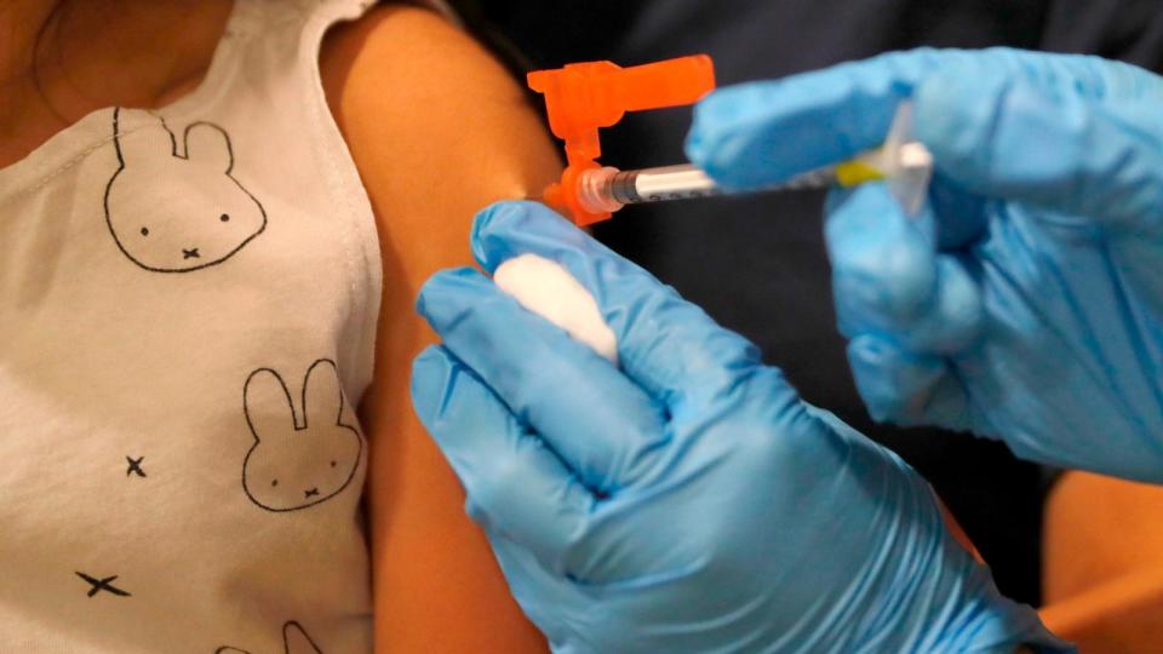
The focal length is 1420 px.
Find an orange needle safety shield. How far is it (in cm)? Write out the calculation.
Pixel: (605, 108)
Endpoints: (544, 193), (704, 55)
Size in the image = sqrt((704 - 544)**2 + (193 - 55)**2) = 211 px
Actual size ~ 5.2 cm
Depth = focal length * actual size / size in the image = 1420 * 5.2 / 211 = 35.0 cm
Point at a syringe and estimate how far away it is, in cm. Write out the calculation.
Pixel: (698, 183)
Endpoints: (577, 193), (931, 161)
Size in the image = sqrt((931 - 577)**2 + (193 - 161)**2) = 355 px
Actual size ~ 8.0 cm
Depth = focal length * actual size / size in the image = 1420 * 8.0 / 355 = 32.0 cm
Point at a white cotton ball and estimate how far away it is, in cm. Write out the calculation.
Pixel: (557, 300)
Endpoints: (505, 262), (617, 348)
Size in the image = sqrt((617 - 505)**2 + (348 - 262)**2) = 141 px
Actual size ~ 3.5 cm
Depth = focal length * actual size / size in the image = 1420 * 3.5 / 141 = 35.2 cm
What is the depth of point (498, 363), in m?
0.350
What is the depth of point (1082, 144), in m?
0.286
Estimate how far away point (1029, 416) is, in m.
0.328
